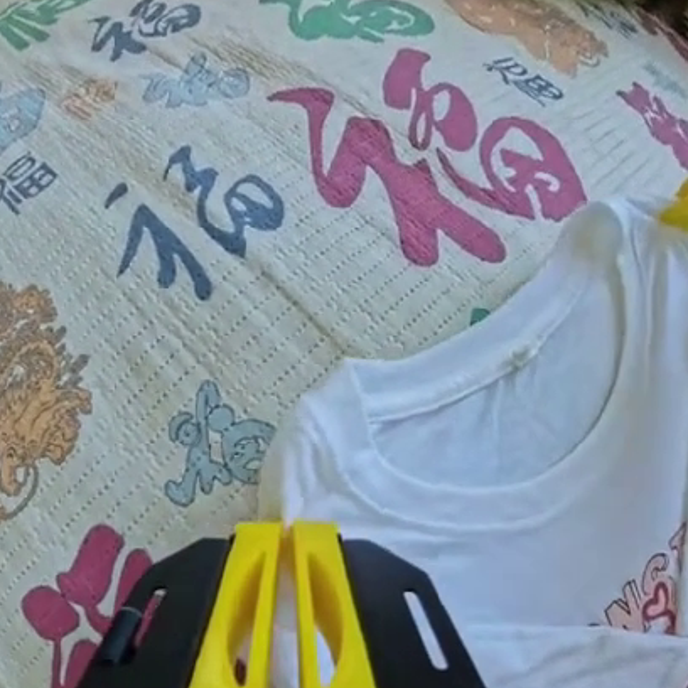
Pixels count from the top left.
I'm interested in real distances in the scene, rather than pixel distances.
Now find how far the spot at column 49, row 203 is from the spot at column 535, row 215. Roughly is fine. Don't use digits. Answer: thirty-one centimetres
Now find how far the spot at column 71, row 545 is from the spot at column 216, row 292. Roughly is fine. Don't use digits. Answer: fifteen centimetres
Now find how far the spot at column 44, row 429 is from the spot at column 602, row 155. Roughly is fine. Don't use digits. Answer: forty-four centimetres
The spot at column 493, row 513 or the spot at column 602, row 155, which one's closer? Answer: the spot at column 493, row 513
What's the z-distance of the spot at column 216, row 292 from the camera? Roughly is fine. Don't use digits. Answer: twenty-six centimetres
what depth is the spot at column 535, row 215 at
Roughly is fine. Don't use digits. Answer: thirty-one centimetres
